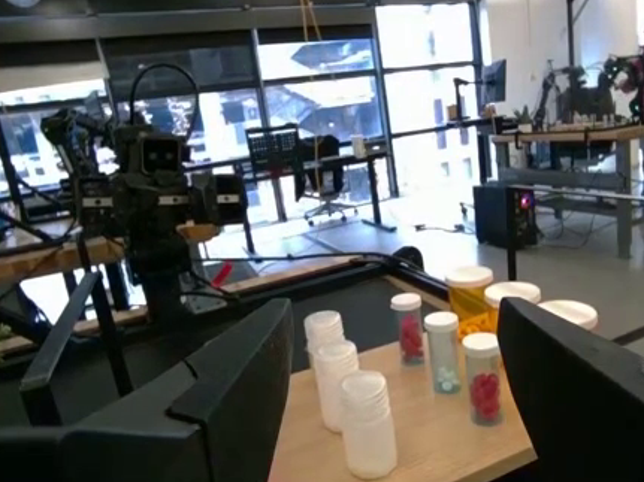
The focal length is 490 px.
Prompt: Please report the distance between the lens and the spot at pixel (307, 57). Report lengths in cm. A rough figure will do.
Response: 374

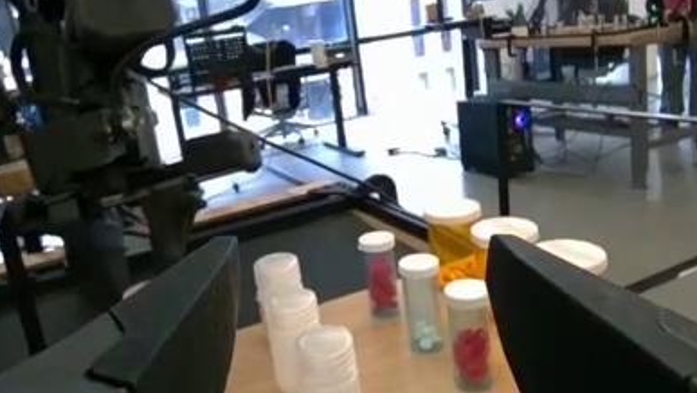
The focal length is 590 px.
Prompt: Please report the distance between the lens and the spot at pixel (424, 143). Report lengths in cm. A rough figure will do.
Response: 426

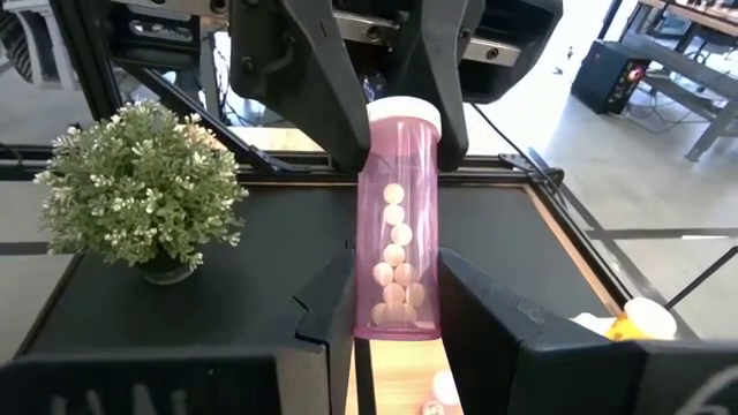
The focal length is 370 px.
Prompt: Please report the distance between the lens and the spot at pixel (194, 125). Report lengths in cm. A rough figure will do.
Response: 42

